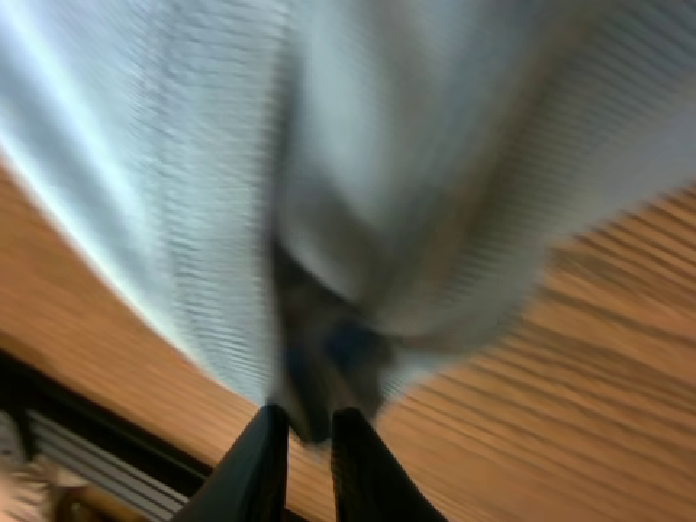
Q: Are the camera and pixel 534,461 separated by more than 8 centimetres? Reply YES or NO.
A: YES
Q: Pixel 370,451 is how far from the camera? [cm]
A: 7.2 centimetres
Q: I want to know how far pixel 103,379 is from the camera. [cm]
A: 22.5 centimetres
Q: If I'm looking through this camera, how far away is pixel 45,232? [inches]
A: 6.8 inches
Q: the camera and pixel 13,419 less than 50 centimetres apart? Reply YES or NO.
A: YES
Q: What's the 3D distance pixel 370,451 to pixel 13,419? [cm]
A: 24.3 centimetres
